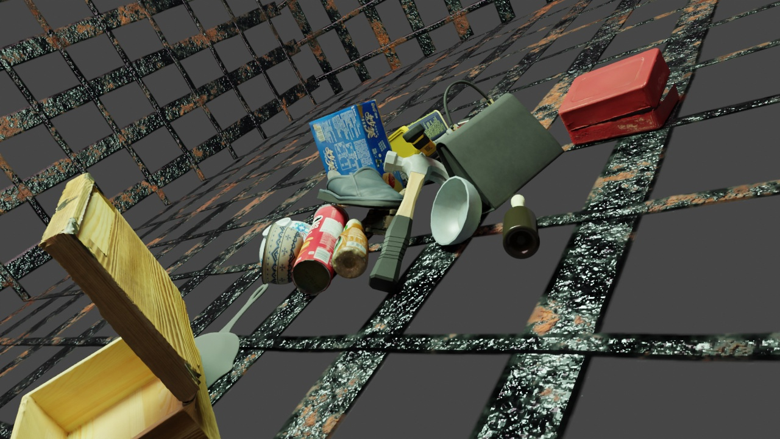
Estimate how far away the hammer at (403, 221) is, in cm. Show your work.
Edges: (410, 155), (393, 289)
True size parallel to the image plane ~ 22.4 cm
Size in pixels = sqrt((410 - 393)**2 + (289 - 155)**2) = 135 px
Focal length ~ 560 px
Distance = focal length * true size / size in pixels = 560 * 22.4 / 135 = 92.9 cm
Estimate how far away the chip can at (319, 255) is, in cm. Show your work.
Edges: (340, 206), (304, 293)
True size parallel to the image plane ~ 17.2 cm
Size in pixels = sqrt((340 - 304)**2 + (293 - 206)**2) = 94 px
Distance = focal length * true size / size in pixels = 560 * 17.2 / 94 = 102.5 cm
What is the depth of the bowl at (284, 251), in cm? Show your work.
Edges: (287, 217), (274, 284)
True size parallel to the image plane ~ 12.5 cm
Size in pixels = sqrt((287 - 274)**2 + (284 - 217)**2) = 68 px
Distance = focal length * true size / size in pixels = 560 * 12.5 / 68 = 102.9 cm
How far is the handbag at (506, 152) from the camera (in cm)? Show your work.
Edges: (451, 176), (529, 110)
True size parallel to the image plane ~ 16.5 cm
Size in pixels = sqrt((529 - 451)**2 + (176 - 110)**2) = 102 px
Distance = focal length * true size / size in pixels = 560 * 16.5 / 102 = 90.6 cm
